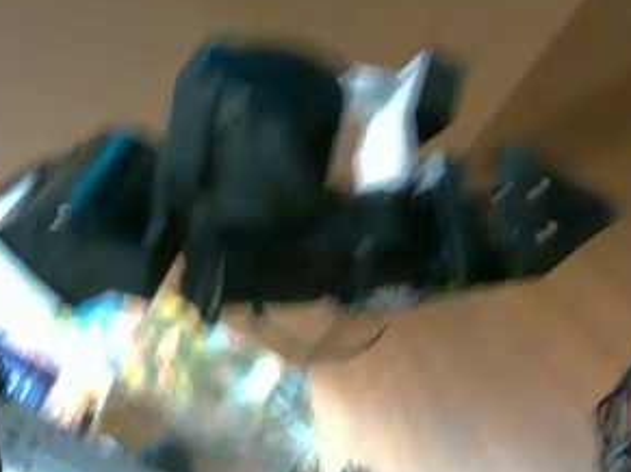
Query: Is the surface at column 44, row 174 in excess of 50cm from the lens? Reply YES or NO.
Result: NO
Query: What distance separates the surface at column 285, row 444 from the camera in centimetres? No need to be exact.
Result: Depth: 271cm.
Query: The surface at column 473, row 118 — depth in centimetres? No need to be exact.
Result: About 101cm from the camera.
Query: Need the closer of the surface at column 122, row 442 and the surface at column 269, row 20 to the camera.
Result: The surface at column 269, row 20, by the look of it.
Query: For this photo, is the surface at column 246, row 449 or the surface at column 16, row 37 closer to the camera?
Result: It's the surface at column 16, row 37.
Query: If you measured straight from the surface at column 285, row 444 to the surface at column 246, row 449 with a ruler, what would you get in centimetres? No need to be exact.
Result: I get 15cm.
